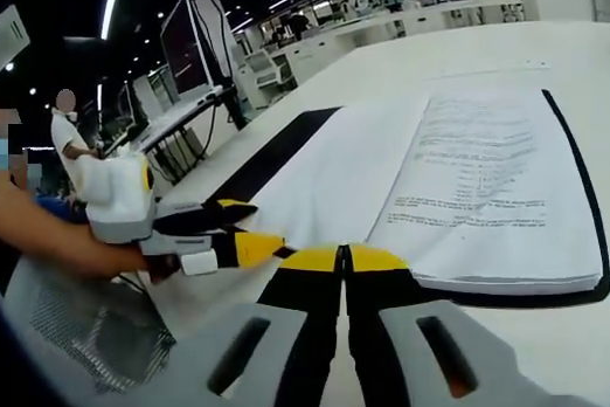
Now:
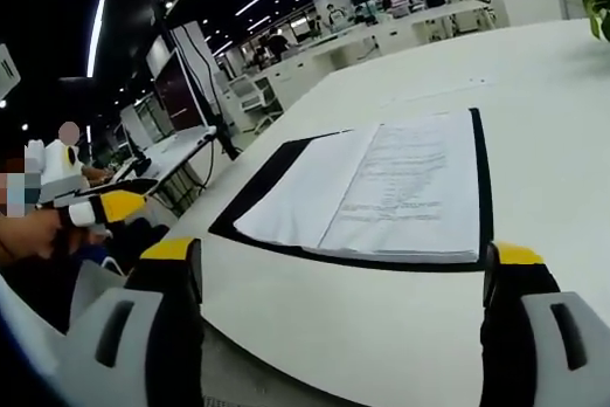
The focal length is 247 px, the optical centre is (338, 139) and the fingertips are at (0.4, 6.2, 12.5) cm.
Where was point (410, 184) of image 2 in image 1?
[494, 172]
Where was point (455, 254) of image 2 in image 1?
[577, 280]
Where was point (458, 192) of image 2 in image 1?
[562, 189]
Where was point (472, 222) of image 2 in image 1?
[589, 233]
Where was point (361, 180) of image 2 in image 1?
[418, 163]
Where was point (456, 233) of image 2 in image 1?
[574, 248]
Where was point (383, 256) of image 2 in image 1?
[477, 286]
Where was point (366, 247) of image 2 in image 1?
[444, 269]
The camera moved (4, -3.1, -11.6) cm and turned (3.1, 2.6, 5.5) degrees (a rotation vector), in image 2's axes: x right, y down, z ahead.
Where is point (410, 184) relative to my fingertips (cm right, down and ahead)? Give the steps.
Match in image 1: (494, 172)
Lens distortion: too large to triangulate
Depth ≈ 30.9 cm
Right of the camera ≈ 9.4 cm
Down from the camera ≈ 5.8 cm
From the fingertips = (right, down, depth) - fingertips = (9.4, 5.8, 30.9) - (0.4, 6.2, 12.5) = (9.0, -0.4, 18.4) cm
Between the fingers? no
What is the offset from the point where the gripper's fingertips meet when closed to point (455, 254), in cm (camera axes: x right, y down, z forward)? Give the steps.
Match in image 1: (577, 280)
Lens distortion: too large to triangulate
Depth ≈ 19.5 cm
Right of the camera ≈ 10.9 cm
Down from the camera ≈ 10.7 cm
From the fingertips = (right, down, depth) - fingertips = (10.9, 10.7, 19.5) - (0.4, 6.2, 12.5) = (10.5, 4.5, 7.0) cm
Between the fingers? no
